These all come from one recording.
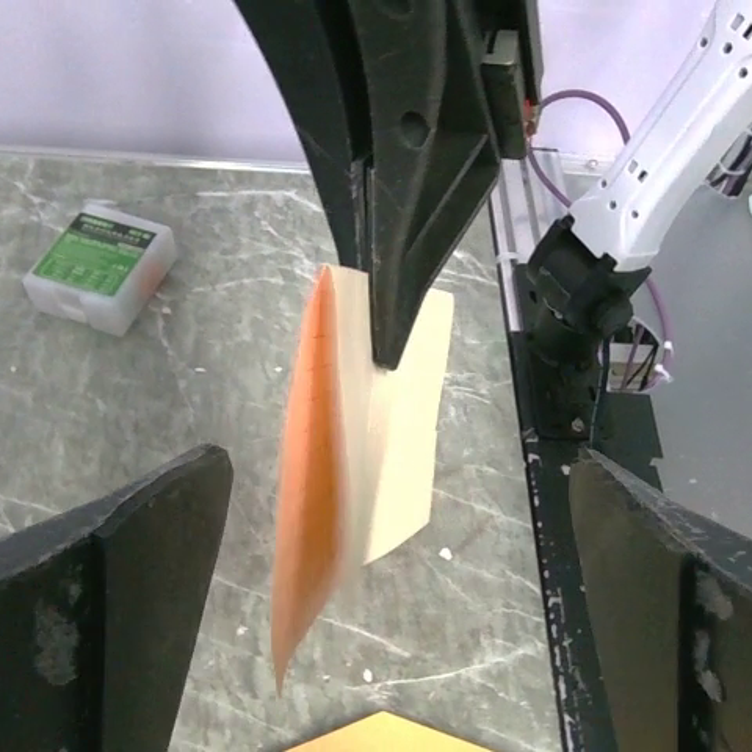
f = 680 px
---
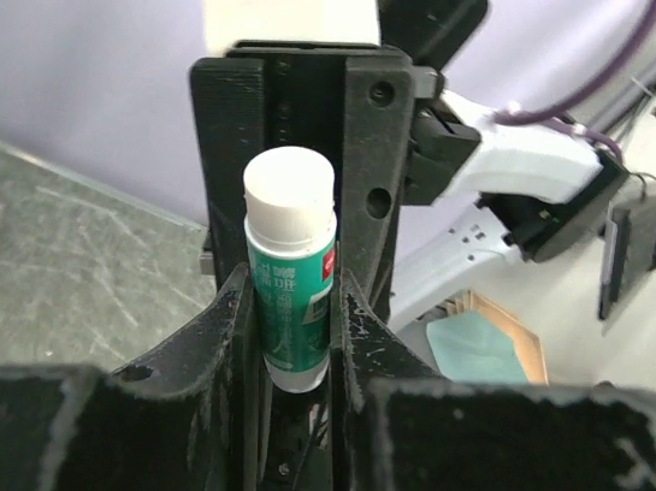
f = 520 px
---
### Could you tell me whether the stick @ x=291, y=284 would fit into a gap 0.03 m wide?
Yep.

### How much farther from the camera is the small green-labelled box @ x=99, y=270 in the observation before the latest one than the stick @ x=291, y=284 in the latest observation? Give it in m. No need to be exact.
0.47 m.

